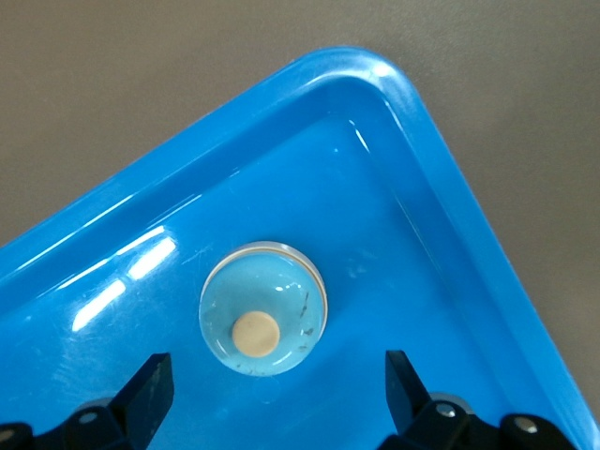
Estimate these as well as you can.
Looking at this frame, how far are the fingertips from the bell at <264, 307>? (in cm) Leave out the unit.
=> 2.5
